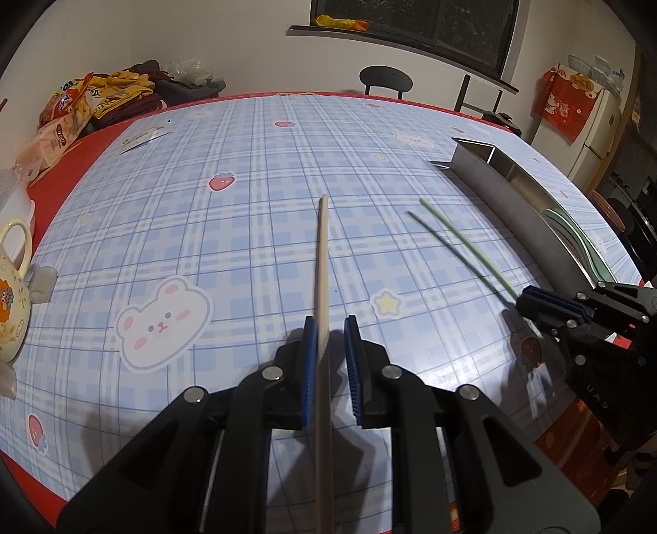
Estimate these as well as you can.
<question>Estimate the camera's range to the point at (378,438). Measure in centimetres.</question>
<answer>roughly 9.8 cm</answer>
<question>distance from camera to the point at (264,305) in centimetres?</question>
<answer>roughly 13.8 cm</answer>
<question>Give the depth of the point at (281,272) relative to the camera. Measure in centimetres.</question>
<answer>roughly 15.4 cm</answer>
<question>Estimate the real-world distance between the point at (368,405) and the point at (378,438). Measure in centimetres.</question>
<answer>roughly 5.2 cm</answer>
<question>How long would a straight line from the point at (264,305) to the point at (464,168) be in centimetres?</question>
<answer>roughly 26.8 cm</answer>
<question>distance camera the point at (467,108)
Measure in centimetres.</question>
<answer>roughly 123.3 cm</answer>
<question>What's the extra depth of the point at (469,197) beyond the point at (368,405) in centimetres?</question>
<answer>roughly 17.4 cm</answer>
